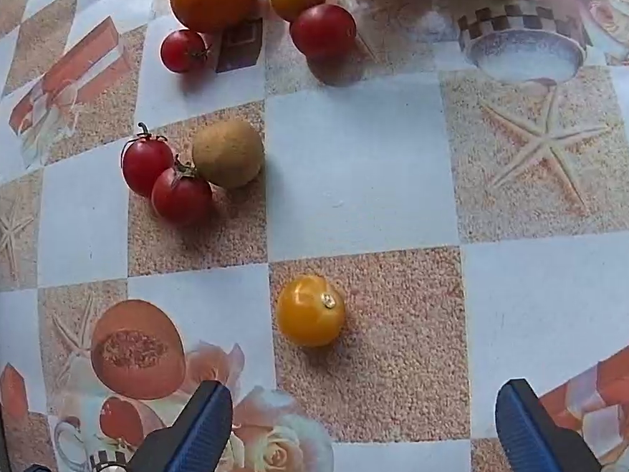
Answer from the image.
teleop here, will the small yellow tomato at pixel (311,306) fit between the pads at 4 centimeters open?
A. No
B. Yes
B
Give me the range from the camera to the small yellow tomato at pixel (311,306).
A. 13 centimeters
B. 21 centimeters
A
